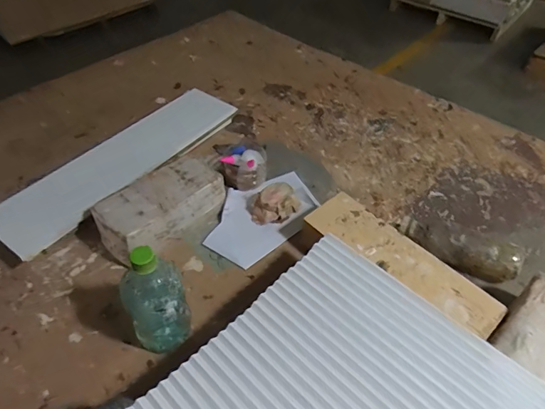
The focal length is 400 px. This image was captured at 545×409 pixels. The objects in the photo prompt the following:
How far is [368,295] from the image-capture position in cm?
58.4

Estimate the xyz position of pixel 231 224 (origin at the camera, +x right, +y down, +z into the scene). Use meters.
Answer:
(-0.082, 0.040, 0.792)

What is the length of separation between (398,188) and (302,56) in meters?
0.588

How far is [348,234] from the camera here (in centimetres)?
70.1

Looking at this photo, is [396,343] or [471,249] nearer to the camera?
[396,343]

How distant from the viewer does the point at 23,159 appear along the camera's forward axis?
1.028 meters

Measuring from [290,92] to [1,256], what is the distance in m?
0.766

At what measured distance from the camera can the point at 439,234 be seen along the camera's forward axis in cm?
72.6

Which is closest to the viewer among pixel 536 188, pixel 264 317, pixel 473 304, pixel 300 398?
pixel 300 398

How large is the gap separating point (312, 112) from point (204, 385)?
0.745 m

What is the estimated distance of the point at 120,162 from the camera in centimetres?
86.7

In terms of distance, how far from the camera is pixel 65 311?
665 mm

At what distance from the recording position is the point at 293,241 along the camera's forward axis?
77.6cm

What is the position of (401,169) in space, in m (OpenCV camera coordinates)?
(0.293, -0.080, 0.908)

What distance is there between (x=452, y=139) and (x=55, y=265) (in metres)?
0.897

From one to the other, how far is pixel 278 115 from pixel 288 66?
0.773 ft

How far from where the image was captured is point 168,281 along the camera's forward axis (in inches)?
20.77

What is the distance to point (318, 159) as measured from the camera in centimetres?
93.4

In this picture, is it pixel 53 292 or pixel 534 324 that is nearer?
pixel 534 324

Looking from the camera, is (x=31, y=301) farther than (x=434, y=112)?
No

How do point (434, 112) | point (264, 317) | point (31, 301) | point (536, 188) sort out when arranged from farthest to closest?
point (434, 112) → point (536, 188) → point (31, 301) → point (264, 317)

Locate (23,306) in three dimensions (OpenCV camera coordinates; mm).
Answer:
(-414, 170, 668)

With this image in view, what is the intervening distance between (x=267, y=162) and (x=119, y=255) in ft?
1.249
